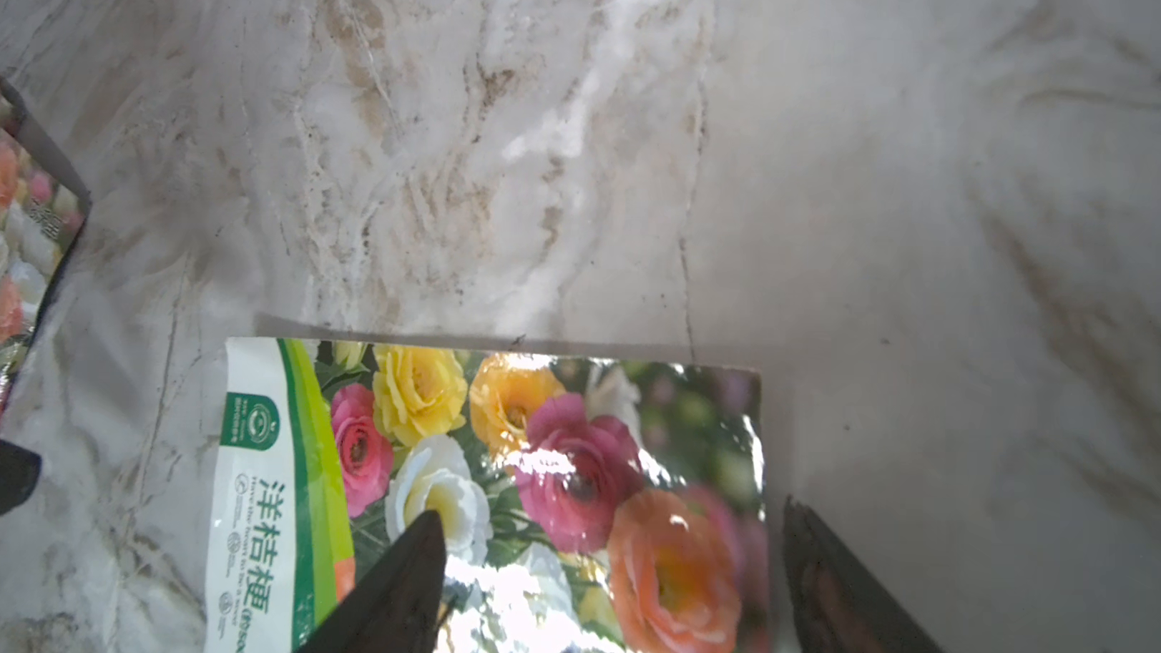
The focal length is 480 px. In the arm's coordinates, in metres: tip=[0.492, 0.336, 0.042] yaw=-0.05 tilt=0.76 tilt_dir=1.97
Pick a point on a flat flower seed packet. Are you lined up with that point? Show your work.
Flat flower seed packet: at (533, 465)
Spot straight below the gripper: (642, 514)
Offset right in the image ≈ -0.028 m
Offset up in the image ≈ 0.007 m
Image right, in the arm's axes = (cos(yaw), sin(yaw)) = (cos(-0.05), sin(-0.05)) = (0.999, -0.050)
Image up, in the arm's axes = (-sin(yaw), cos(yaw)) = (0.050, 0.999)
Move = offset right * image right + offset up * image up = -0.028 * (0.999, -0.050) + 0.007 * (0.050, 0.999) = (-0.028, 0.008) m
New position = tip + move = (0.492, 0.336) + (-0.028, 0.008) = (0.464, 0.344) m
Distance to move = sqrt((-0.028)^2 + 0.008^2) = 0.029 m
Lined up (within 0.02 m)? 0.029 >= 0.02, so no
